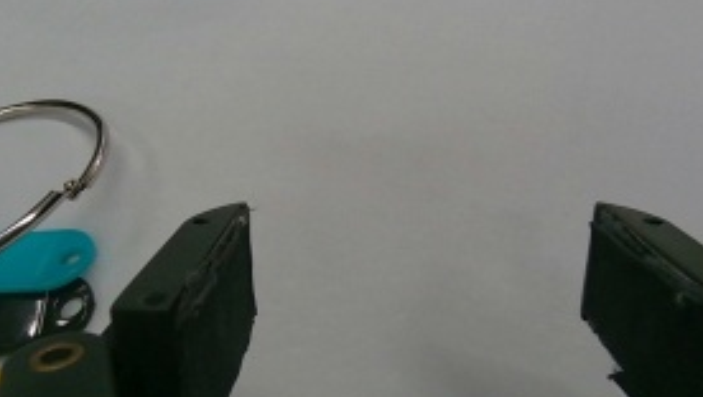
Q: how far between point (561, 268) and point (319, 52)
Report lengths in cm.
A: around 11.6 cm
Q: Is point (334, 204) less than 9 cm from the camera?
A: no
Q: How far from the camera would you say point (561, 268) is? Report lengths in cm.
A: around 14.9 cm
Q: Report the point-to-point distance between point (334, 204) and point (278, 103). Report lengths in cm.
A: around 4.8 cm
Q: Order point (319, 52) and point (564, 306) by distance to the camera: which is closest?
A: point (564, 306)
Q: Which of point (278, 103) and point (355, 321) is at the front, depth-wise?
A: point (355, 321)
